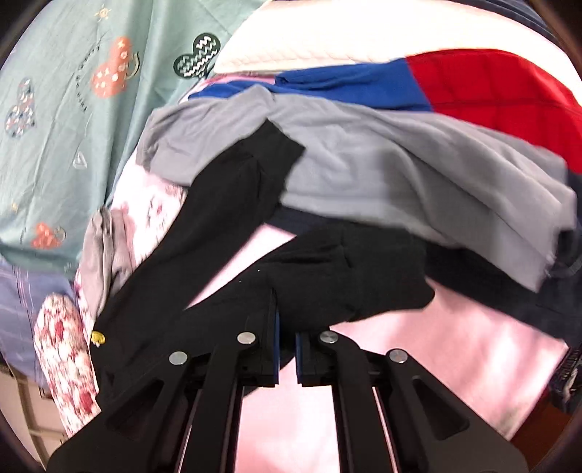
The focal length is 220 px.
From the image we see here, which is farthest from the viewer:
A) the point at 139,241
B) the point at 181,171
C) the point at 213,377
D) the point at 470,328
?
the point at 139,241

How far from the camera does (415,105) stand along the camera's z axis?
0.177m

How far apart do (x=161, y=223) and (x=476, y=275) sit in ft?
1.517

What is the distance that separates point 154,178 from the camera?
0.429 m

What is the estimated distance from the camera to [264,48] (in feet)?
0.921

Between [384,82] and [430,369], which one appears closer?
[430,369]

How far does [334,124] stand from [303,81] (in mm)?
110

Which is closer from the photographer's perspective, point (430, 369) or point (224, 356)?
point (224, 356)

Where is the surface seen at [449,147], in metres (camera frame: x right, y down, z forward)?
(0.120, -0.067, 0.124)

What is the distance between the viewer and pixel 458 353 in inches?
4.47

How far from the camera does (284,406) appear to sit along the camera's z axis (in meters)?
0.171

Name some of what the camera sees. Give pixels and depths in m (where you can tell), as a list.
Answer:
- grey garment [382, 163]: 0.181 m
- pants [346, 280]

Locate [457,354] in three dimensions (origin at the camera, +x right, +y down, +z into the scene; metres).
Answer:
(0.126, 0.087, 0.114)

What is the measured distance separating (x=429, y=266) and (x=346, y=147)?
0.140 meters

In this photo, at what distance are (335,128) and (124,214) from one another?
20.40 inches

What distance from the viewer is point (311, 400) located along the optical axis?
16.2cm

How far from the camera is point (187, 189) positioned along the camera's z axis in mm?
361

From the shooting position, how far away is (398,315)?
0.516 ft
